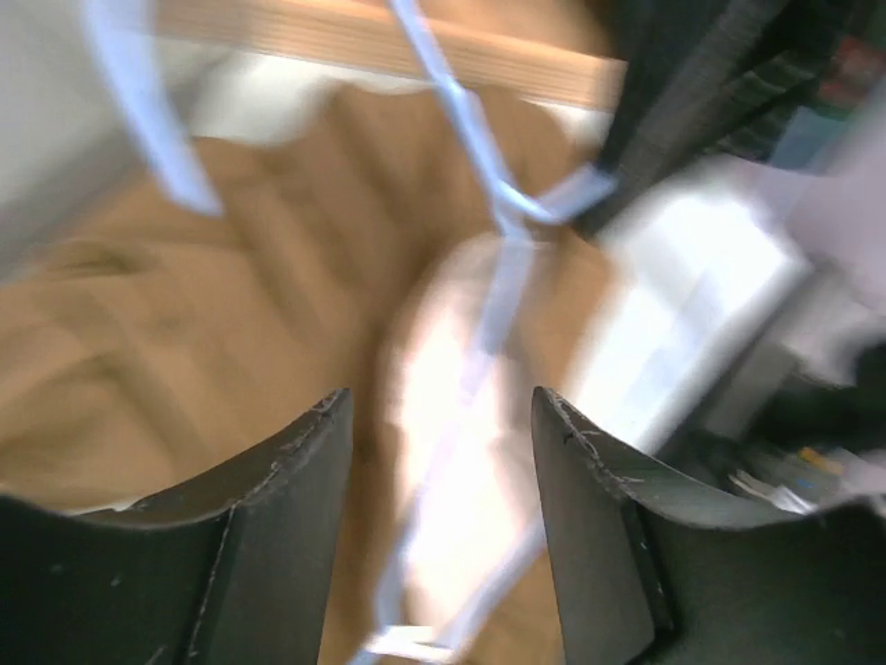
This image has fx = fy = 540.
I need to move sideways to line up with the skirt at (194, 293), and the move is 14.2 centimetres to the left.
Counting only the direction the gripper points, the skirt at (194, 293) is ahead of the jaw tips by 13.4 centimetres.
